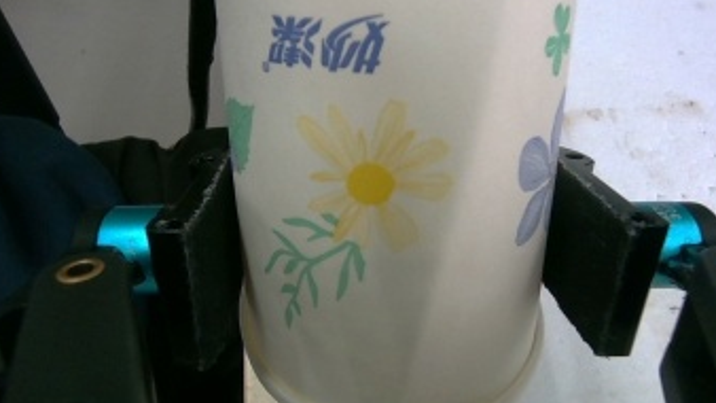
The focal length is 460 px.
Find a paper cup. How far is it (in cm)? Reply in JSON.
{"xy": [395, 47], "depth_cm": 6.4}
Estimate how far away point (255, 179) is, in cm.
7.9
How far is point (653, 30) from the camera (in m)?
0.26
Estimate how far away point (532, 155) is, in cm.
7.7
